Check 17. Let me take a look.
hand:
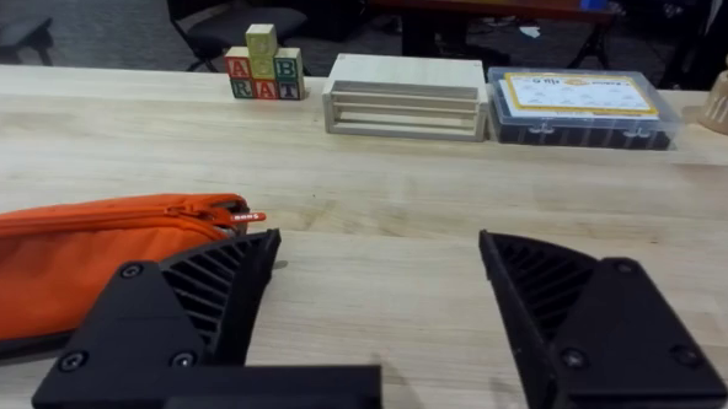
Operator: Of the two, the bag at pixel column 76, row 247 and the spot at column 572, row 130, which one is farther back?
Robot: spot at column 572, row 130
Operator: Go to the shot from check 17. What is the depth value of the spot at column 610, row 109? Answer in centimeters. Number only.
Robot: 50.4
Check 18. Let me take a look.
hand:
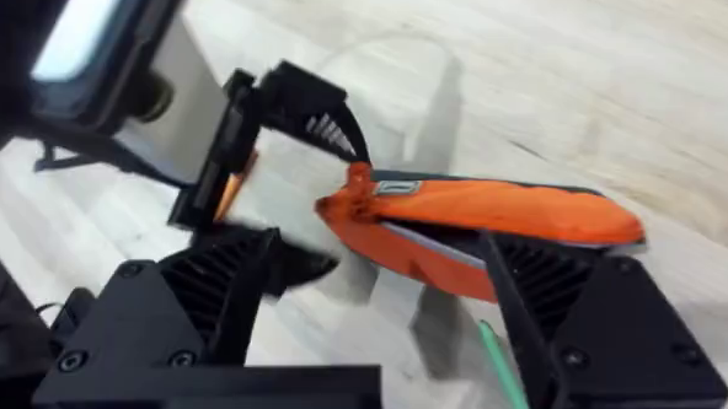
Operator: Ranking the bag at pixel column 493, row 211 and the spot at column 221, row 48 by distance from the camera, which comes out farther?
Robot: spot at column 221, row 48
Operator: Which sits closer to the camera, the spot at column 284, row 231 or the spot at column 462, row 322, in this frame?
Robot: spot at column 462, row 322
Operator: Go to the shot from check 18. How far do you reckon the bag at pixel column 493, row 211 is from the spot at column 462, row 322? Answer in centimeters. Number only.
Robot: 12.3
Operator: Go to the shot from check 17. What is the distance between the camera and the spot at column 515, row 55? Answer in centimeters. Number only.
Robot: 284.4
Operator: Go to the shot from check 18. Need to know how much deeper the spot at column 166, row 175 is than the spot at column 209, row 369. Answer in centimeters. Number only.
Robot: 14.6
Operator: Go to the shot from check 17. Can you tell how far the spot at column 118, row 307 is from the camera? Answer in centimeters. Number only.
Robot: 12.9
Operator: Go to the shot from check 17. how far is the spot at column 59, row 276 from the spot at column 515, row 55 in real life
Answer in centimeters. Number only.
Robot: 297.7
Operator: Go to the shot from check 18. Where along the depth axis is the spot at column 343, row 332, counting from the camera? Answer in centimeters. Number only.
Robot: 40.5
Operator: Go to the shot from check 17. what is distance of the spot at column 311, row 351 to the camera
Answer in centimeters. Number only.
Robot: 32.1
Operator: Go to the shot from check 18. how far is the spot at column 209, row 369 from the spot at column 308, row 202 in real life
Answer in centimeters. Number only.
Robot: 34.6
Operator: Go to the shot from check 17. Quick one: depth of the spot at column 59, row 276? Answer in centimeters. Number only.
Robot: 29.6
